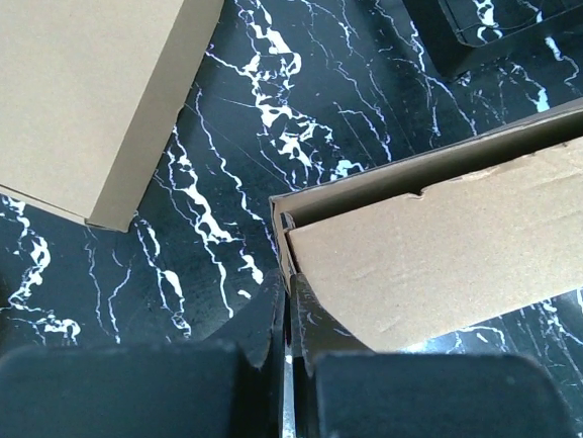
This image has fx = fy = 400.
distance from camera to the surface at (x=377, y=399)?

Roughly 0.036 m

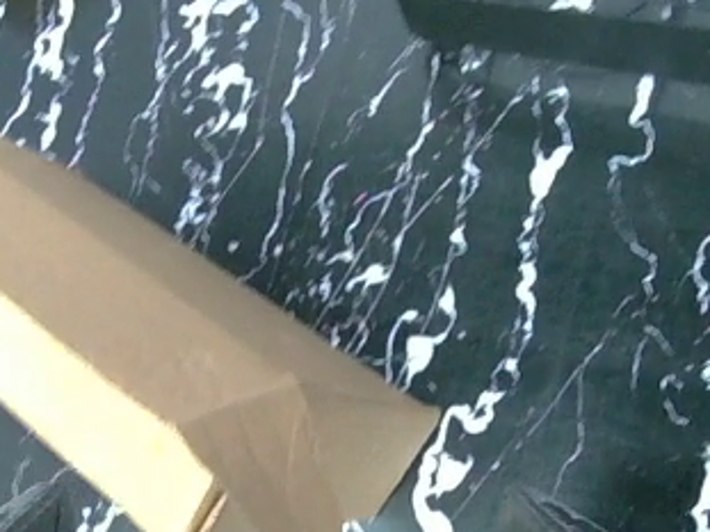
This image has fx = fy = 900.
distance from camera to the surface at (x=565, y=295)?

Roughly 0.438 m

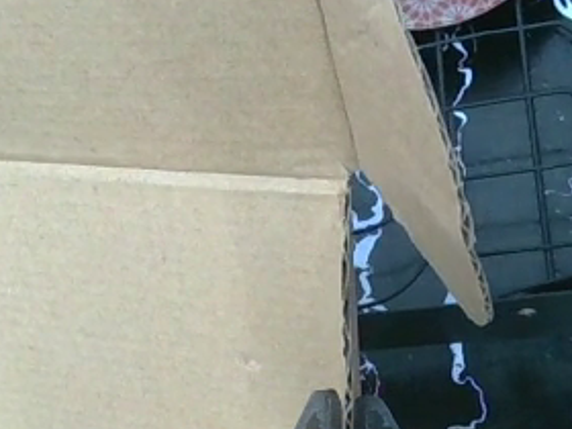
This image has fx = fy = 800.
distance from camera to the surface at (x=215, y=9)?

Roughly 0.143 m

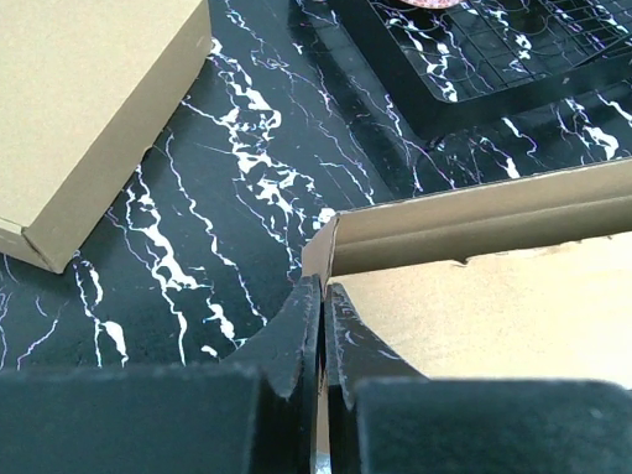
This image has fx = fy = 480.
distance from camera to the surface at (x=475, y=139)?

Roughly 0.464 m

